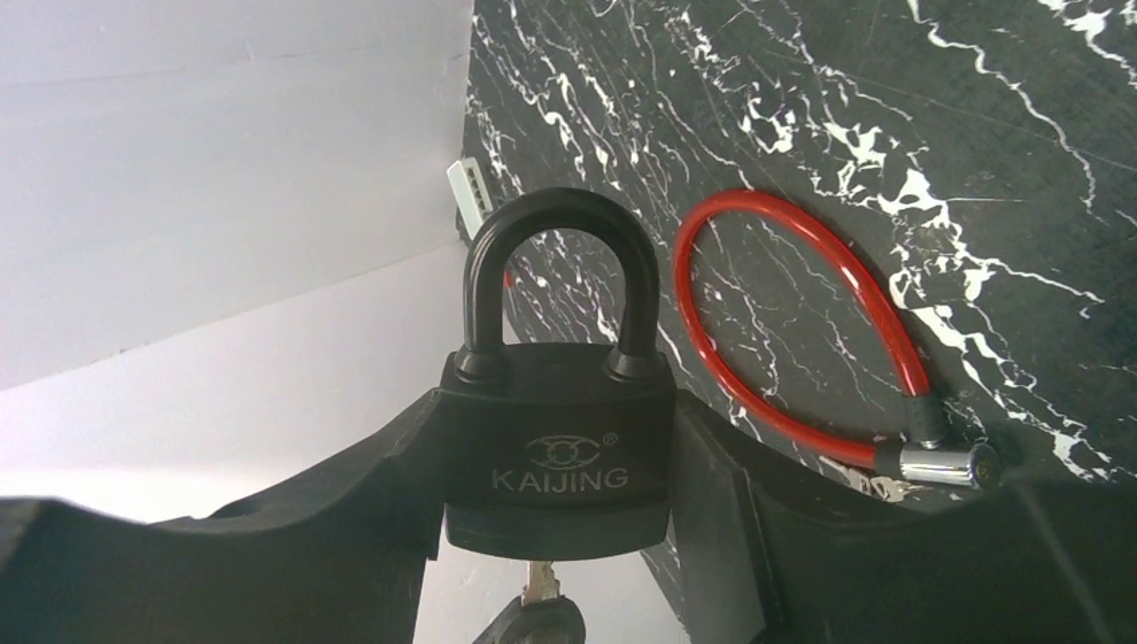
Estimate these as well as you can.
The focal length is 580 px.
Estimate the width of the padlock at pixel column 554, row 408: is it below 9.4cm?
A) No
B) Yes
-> B
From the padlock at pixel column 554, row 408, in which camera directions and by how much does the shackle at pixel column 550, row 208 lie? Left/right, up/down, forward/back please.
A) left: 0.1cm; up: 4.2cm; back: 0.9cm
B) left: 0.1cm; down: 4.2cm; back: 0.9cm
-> A
